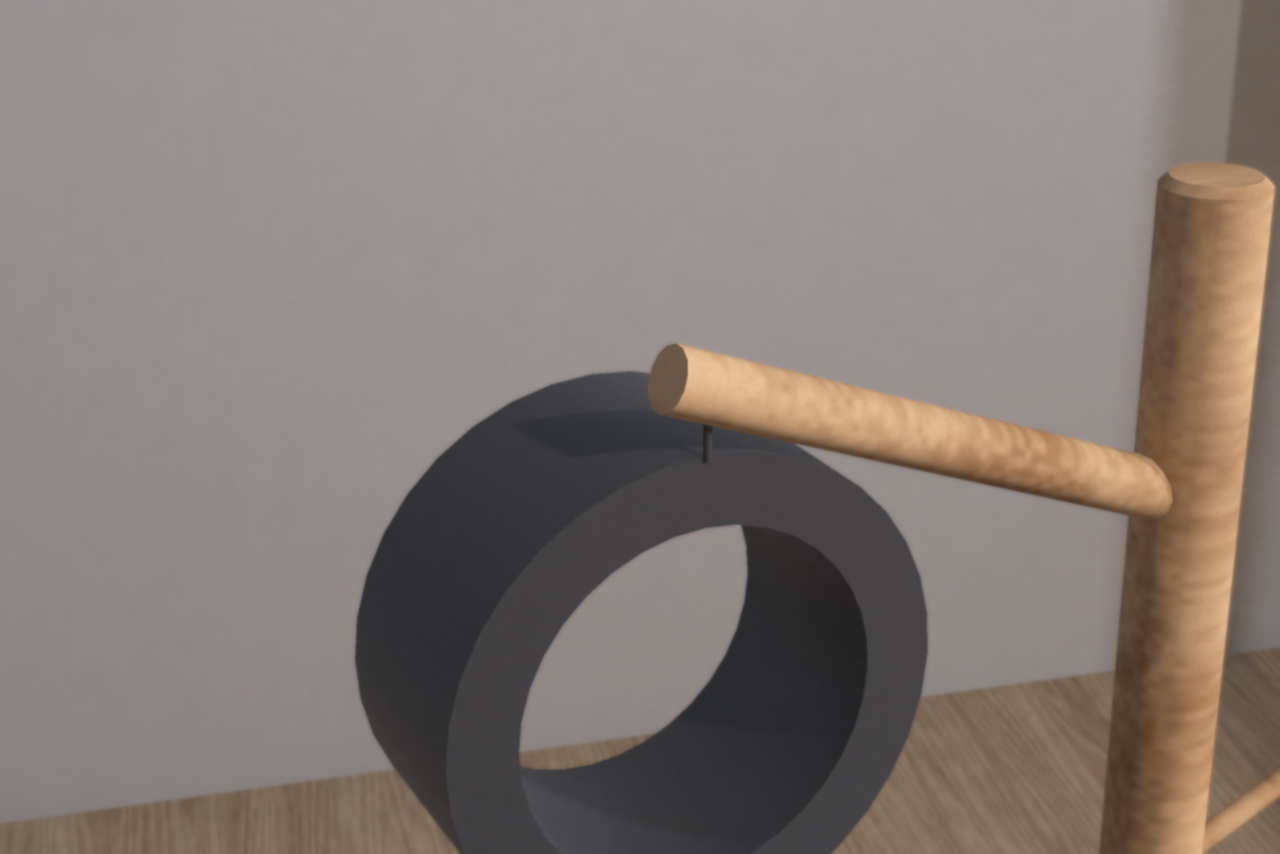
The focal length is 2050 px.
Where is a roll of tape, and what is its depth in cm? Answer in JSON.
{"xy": [557, 537], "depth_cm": 36.4}
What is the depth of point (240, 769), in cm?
275.8
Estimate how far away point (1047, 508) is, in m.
2.913
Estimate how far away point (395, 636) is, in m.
0.390
